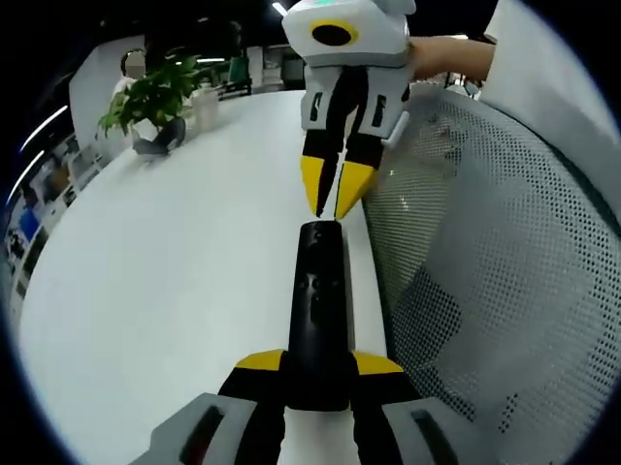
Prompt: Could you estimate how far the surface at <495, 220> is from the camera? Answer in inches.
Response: I'd say 4.4 in.

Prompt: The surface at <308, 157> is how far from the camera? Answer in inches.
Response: 6.0 in or so.

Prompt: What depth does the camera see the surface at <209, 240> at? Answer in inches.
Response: Estimated at 7.7 in.

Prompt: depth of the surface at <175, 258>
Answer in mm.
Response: Close to 180 mm.

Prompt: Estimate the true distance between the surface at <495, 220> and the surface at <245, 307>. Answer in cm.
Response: Roughly 20.8 cm in a straight line.

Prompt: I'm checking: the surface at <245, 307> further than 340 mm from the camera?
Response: no

